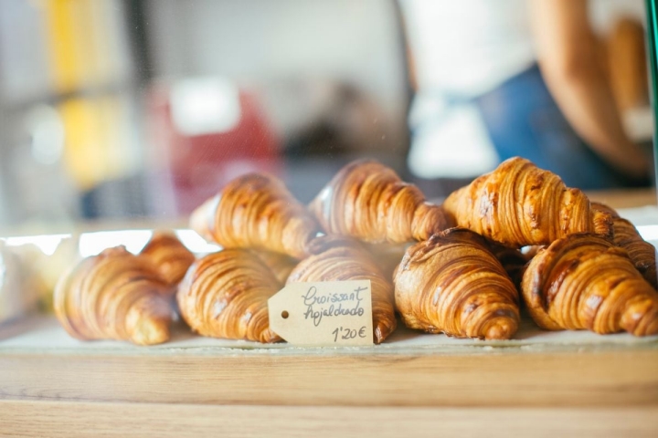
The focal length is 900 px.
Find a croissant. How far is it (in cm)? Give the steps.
Location: (524, 206)
Edges: (447, 199), (610, 217)
Size in the image = √((610 - 447)² + (217 - 199)²) = 164 px
True size ≈ 12.1 cm
Depth = focal length × true size / size in the image = 900 × 12.1 / 164 = 66.4 cm
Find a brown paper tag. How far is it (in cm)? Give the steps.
Location: (323, 313)
Edges: (270, 313), (371, 313)
Size in the image = 371 - 270 = 101 px
True size ≈ 7.7 cm
Depth = focal length × true size / size in the image = 900 × 7.7 / 101 = 68.6 cm
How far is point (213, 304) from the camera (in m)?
0.704
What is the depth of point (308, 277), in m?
0.688
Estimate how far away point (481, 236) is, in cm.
67.6
